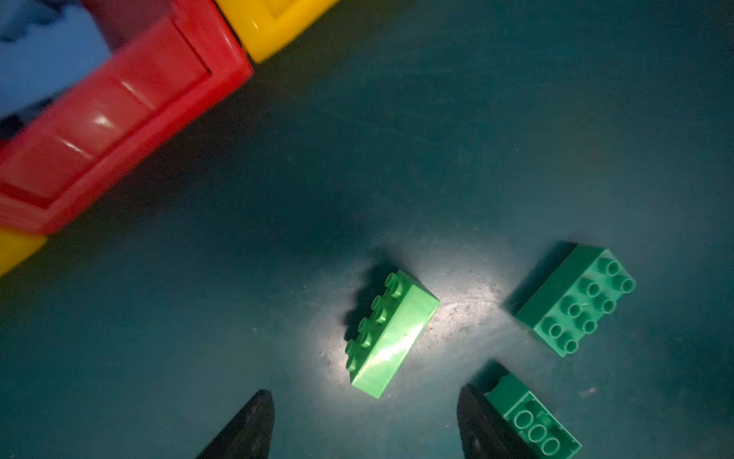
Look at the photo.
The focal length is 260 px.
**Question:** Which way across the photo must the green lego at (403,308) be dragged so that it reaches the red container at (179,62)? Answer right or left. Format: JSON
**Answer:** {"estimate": "left"}

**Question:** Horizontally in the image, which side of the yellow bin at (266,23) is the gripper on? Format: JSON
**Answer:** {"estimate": "right"}

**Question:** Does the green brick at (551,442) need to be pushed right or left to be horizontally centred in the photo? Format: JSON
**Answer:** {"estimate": "left"}

